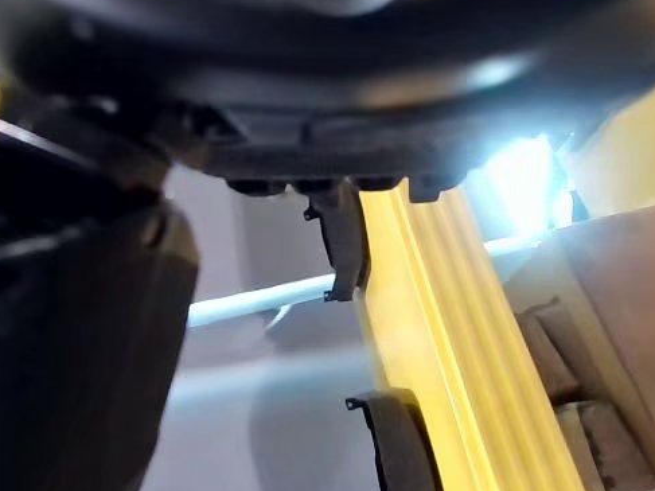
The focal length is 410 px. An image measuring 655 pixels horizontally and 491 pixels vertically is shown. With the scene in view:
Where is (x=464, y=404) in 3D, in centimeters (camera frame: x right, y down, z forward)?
(7.1, 8.2, 21.1)

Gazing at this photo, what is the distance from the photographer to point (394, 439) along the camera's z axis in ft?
1.08

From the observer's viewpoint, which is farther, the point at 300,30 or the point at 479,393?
the point at 479,393

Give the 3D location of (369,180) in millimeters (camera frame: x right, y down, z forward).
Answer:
(9, -13, 84)

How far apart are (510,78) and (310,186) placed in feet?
0.15

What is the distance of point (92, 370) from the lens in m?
0.05

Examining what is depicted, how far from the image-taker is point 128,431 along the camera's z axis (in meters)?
0.06

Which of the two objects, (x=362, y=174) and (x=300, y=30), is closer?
(x=300, y=30)

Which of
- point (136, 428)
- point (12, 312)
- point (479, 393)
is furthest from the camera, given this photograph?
point (479, 393)

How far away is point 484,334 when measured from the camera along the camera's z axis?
0.22m

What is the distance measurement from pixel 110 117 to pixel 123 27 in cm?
1.3

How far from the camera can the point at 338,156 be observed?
0.07m

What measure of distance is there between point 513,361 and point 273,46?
0.22m

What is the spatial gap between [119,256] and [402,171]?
4.9 centimetres

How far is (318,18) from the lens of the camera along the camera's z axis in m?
0.04

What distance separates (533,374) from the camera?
220 mm

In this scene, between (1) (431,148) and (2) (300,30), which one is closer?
(2) (300,30)

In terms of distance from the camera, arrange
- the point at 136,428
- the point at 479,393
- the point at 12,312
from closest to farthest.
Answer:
the point at 12,312, the point at 136,428, the point at 479,393

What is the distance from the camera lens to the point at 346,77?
1.97 inches

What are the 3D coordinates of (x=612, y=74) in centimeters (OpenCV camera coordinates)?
(3.5, -2.1, 5.3)

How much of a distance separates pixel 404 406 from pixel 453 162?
1.033 feet

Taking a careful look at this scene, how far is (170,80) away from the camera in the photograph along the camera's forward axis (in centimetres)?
4.8
